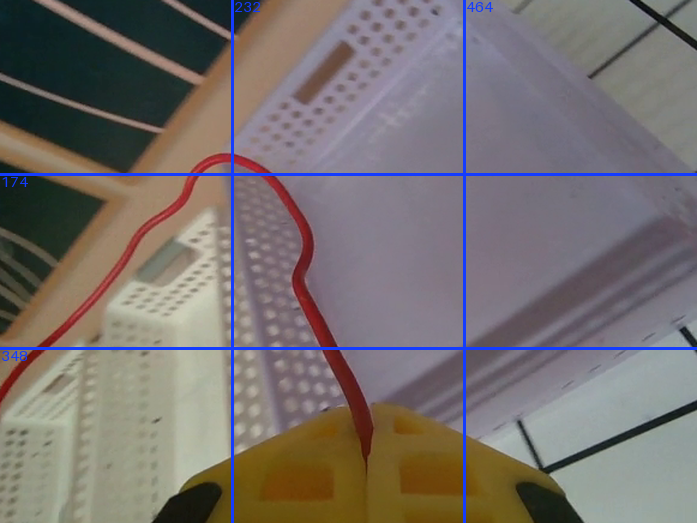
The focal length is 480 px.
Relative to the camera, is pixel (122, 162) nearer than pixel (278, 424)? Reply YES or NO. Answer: NO.
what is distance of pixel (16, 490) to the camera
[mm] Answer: About 631 mm.
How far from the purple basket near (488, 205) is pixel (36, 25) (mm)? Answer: About 396 mm.
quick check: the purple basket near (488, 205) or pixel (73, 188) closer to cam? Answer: The purple basket near (488, 205), by the look of it.
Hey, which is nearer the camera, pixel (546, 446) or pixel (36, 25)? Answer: That would be pixel (546, 446).
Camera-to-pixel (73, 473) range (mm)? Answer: It's roughly 466 mm from the lens.
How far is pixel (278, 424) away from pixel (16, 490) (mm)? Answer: Looks like 560 mm.
